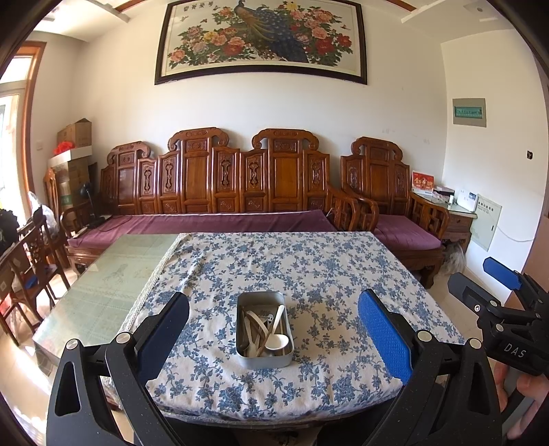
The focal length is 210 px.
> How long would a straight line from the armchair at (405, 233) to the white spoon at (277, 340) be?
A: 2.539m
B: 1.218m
B: 1.218m
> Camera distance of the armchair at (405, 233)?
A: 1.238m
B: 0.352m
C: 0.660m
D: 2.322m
A: 1.238m
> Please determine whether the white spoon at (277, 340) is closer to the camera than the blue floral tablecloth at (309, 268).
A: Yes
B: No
A: Yes
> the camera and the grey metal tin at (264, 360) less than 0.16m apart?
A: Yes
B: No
B: No
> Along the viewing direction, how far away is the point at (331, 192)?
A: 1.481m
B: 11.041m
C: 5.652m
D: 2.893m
A: 1.481m
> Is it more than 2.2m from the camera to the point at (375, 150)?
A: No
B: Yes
A: No
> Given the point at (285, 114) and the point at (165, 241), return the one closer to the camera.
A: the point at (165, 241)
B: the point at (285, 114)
A: the point at (165, 241)
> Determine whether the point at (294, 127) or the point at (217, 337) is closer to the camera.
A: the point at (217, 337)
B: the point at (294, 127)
A: the point at (217, 337)
